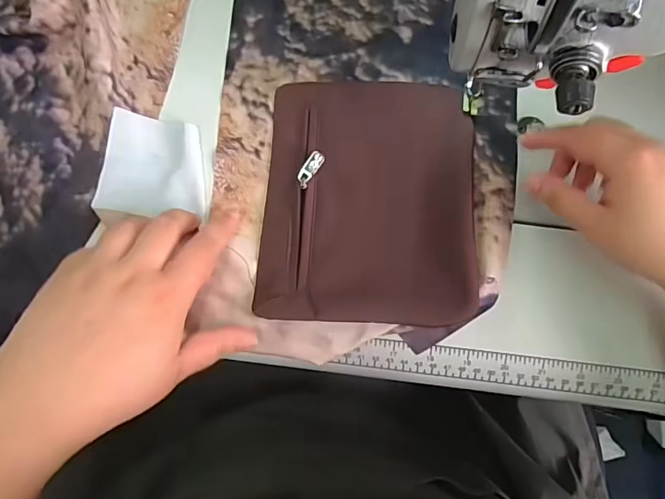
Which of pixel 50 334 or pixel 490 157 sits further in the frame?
pixel 490 157

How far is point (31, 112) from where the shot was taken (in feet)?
1.25

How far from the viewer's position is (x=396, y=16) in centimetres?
38.6

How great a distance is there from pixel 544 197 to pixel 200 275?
221 mm

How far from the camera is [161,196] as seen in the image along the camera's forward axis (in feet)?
1.20

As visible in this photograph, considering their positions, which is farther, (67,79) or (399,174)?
(67,79)

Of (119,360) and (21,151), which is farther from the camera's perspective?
(21,151)

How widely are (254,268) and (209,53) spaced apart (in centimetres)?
18.5

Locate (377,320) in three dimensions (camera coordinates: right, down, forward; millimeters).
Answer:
(31, 47, 324)

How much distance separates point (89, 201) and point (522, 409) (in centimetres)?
40.5

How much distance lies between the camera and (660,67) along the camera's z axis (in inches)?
13.98

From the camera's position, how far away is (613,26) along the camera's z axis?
207 millimetres

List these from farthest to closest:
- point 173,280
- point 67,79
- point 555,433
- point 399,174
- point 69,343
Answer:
point 555,433
point 67,79
point 399,174
point 173,280
point 69,343

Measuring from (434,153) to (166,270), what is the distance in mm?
194

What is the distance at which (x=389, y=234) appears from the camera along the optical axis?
13.28 inches

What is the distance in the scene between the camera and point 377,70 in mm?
372

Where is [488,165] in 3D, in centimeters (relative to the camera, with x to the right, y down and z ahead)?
(11.6, -6.2, 34.3)

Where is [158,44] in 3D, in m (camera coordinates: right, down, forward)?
(-0.140, -0.167, 0.397)

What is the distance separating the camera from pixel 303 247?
0.34 m

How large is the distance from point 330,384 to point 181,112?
0.859 ft

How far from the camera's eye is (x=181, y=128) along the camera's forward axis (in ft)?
1.20

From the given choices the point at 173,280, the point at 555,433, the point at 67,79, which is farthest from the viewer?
the point at 555,433

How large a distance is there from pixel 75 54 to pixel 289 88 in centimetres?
17.4
